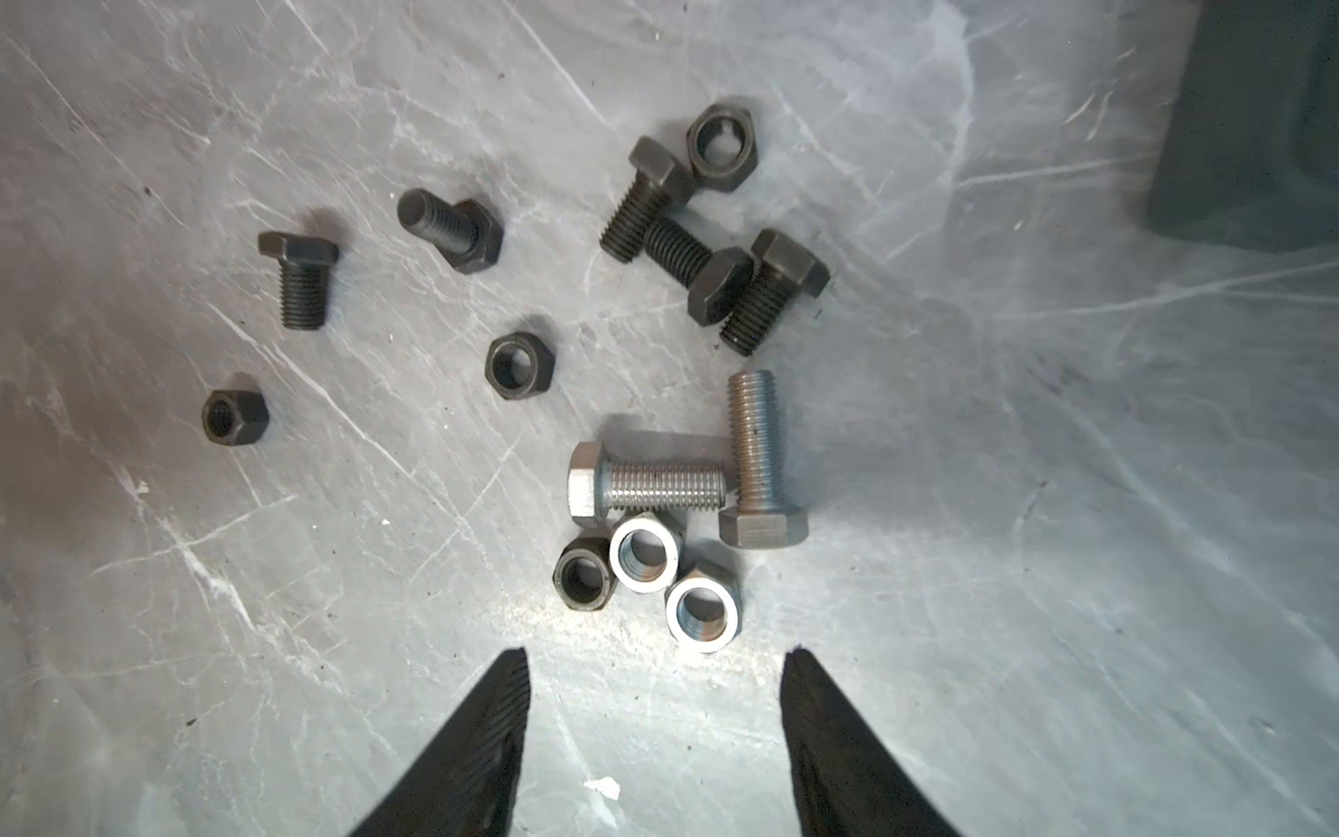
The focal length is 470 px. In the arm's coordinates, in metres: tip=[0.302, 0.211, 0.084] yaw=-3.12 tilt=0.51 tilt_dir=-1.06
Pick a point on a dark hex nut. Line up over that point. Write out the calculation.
Dark hex nut: at (722, 117)
Where the gripper would land: (695, 571)
Offset right in the image ≈ 0.009 m
Offset up in the image ≈ 0.133 m
Image right, in the arm's axes = (cos(yaw), sin(yaw)) = (cos(-3.12), sin(-3.12)) = (-1.000, -0.022)
Image up, in the arm's axes = (-sin(yaw), cos(yaw)) = (0.022, -1.000)
Move = offset right × image right + offset up × image up = 0.009 × (-1.000, -0.022) + 0.133 × (0.022, -1.000) = (-0.006, -0.133) m
New position = tip + move = (0.302, 0.211) + (-0.006, -0.133) = (0.296, 0.078) m
Distance to move = √((-0.006)² + (-0.133)²) = 0.133 m
Already lined up (within 0.02 m)? 0.133 ≥ 0.02, so no
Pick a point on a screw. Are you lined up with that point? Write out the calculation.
Screw: at (713, 274)
Where the gripper would land: (695, 571)
Offset right in the image ≈ 0.008 m
Offset up in the image ≈ 0.086 m
Image right, in the arm's axes = (cos(yaw), sin(yaw)) = (cos(-3.12), sin(-3.12)) = (-1.000, -0.022)
Image up, in the arm's axes = (-sin(yaw), cos(yaw)) = (0.022, -1.000)
Move = offset right × image right + offset up × image up = 0.008 × (-1.000, -0.022) + 0.086 × (0.022, -1.000) = (-0.006, -0.086) m
New position = tip + move = (0.302, 0.211) + (-0.006, -0.086) = (0.296, 0.125) m
Distance to move = √((-0.006)² + (-0.086)²) = 0.086 m
Lined up (within 0.02 m)? 0.086 ≥ 0.02, so no
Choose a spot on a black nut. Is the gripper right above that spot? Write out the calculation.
Black nut: at (518, 379)
Where the gripper would land: (695, 571)
Offset right in the image ≈ -0.067 m
Offset up in the image ≈ 0.058 m
Image right, in the arm's axes = (cos(yaw), sin(yaw)) = (cos(-3.12), sin(-3.12)) = (-1.000, -0.022)
Image up, in the arm's axes = (-sin(yaw), cos(yaw)) = (0.022, -1.000)
Move = offset right × image right + offset up × image up = -0.067 × (-1.000, -0.022) + 0.058 × (0.022, -1.000) = (0.068, -0.057) m
New position = tip + move = (0.302, 0.211) + (0.068, -0.057) = (0.370, 0.154) m
Distance to move = √(0.068² + (-0.057)²) = 0.089 m
Lined up (within 0.02 m)? 0.089 ≥ 0.02, so no
